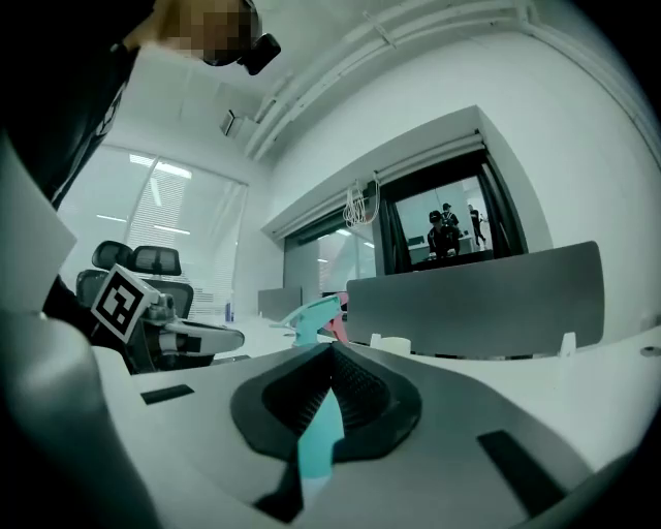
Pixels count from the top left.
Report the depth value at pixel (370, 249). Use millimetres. 1333 millimetres
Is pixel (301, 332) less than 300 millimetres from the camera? yes
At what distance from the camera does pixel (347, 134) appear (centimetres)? 97.0 centimetres
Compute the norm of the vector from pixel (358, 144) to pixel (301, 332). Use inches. 45.3 inches
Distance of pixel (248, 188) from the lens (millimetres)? 1737 millimetres
